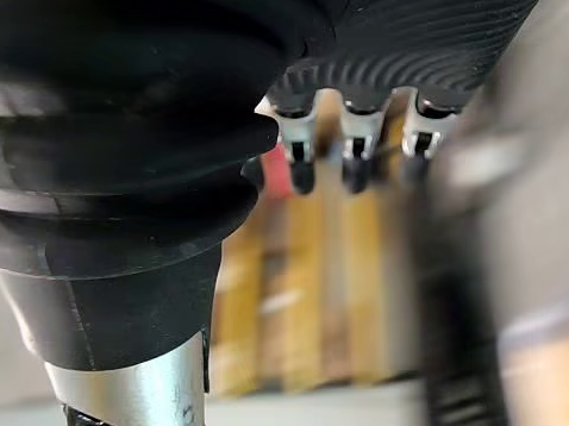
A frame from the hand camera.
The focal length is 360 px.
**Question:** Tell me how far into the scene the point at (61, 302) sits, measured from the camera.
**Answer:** 7.4 cm

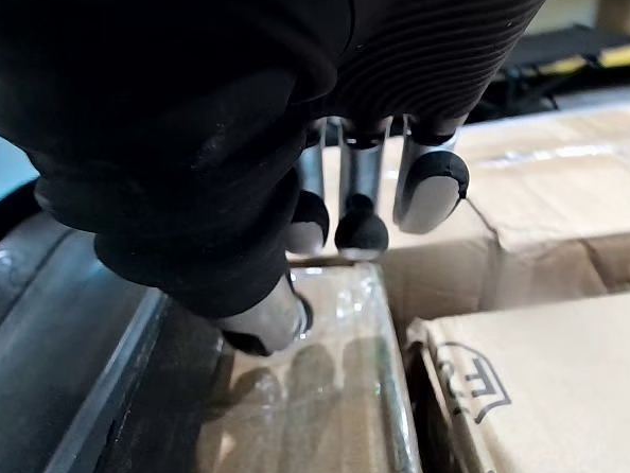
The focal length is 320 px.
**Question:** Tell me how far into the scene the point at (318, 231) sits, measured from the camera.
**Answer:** 11.2 cm

